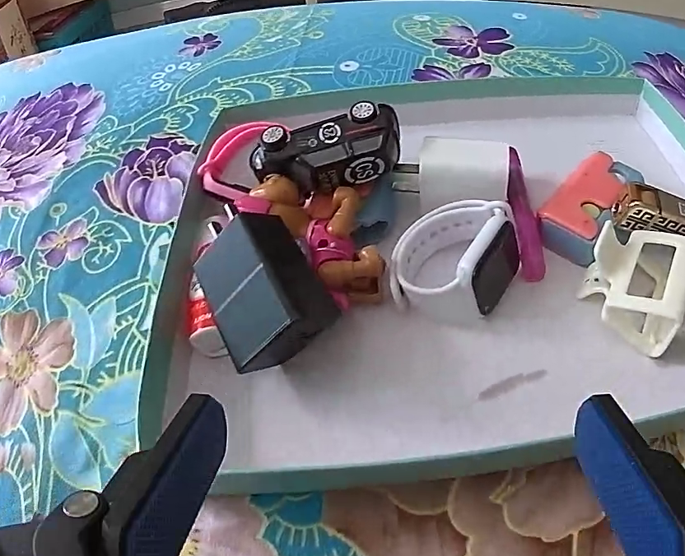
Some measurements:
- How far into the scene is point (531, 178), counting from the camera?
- Around 27.0 centimetres.
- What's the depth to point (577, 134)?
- Roughly 29.3 centimetres from the viewpoint.
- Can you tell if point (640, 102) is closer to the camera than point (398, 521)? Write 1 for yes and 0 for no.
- 0
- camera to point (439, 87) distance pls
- Point (439, 87) sits about 29.9 centimetres away.
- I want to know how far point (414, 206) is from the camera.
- It's roughly 26.4 centimetres from the lens.
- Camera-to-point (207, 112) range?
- Estimated at 35.7 centimetres.
